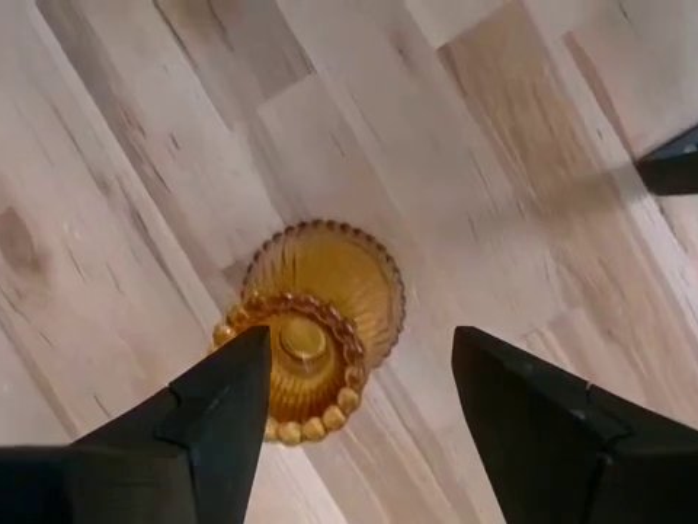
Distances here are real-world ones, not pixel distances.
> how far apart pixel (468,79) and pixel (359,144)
49mm
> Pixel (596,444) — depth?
61mm
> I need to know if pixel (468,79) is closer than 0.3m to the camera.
Yes
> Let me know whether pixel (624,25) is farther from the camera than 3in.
Yes
